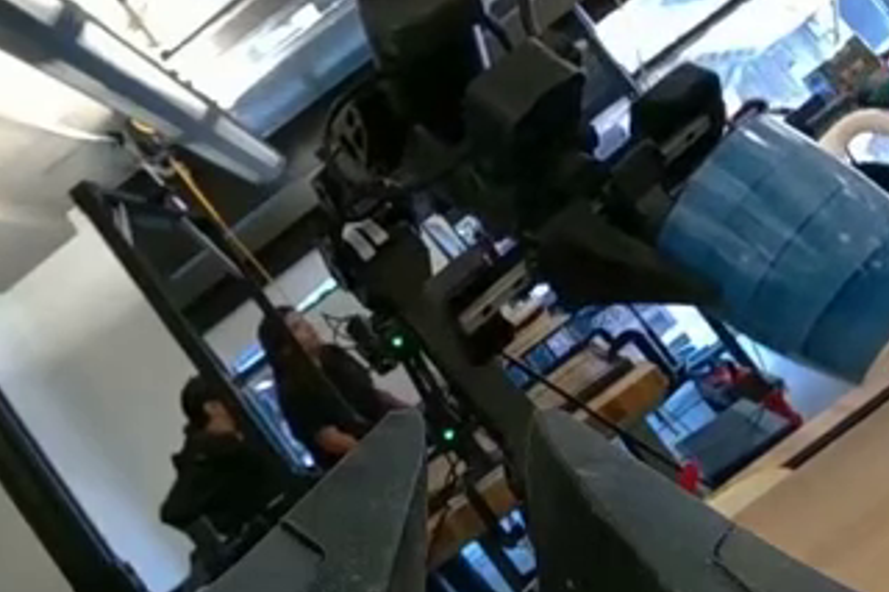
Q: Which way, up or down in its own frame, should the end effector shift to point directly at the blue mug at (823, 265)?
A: down
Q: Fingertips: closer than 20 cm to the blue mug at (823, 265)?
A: no
